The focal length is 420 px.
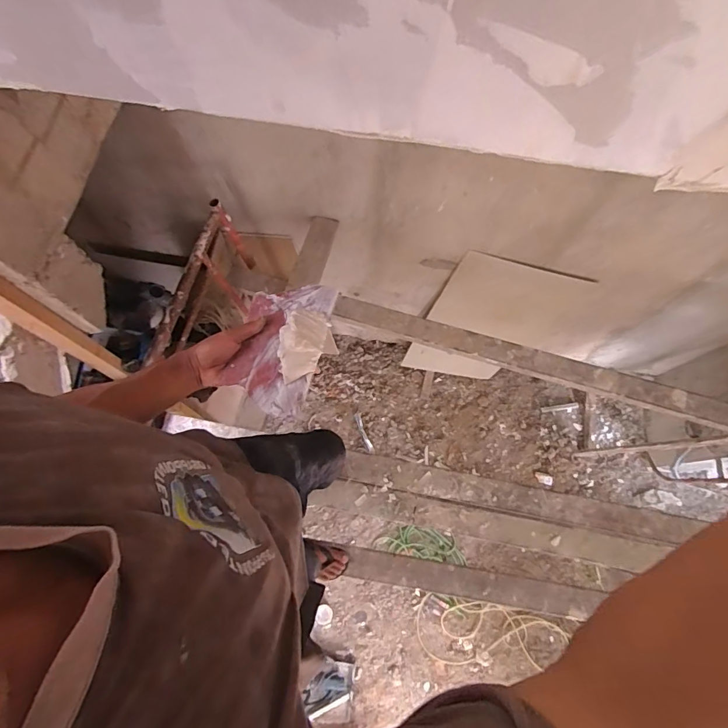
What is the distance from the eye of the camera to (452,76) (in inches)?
10.82

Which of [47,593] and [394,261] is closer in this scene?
[47,593]

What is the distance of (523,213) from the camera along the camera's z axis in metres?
1.613

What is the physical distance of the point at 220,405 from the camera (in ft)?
7.941

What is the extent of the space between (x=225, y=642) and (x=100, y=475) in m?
0.119

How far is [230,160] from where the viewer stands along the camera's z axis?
1560mm

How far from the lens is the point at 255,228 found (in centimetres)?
203.7

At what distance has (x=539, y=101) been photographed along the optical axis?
0.280 meters

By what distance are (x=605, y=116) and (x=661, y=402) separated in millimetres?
1696

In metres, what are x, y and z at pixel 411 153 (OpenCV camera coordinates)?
(0.158, -0.702, 1.394)

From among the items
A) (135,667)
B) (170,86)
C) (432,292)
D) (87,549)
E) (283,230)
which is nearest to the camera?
(135,667)

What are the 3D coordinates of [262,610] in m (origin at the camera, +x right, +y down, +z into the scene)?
(-0.065, 0.158, 0.269)

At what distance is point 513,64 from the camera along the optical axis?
26.0 cm

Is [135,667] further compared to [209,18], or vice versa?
[209,18]

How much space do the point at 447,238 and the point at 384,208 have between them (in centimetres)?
32.8

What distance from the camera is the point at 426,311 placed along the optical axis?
8.307 feet

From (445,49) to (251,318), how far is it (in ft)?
1.644

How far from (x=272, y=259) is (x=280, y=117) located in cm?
188.9

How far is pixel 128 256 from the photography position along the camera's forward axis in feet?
8.048

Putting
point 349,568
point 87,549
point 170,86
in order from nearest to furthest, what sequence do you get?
point 87,549 → point 170,86 → point 349,568

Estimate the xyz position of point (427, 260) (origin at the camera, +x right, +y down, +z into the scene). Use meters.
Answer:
(0.319, -0.518, 2.093)

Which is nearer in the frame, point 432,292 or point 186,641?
point 186,641

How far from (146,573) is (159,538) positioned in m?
0.026
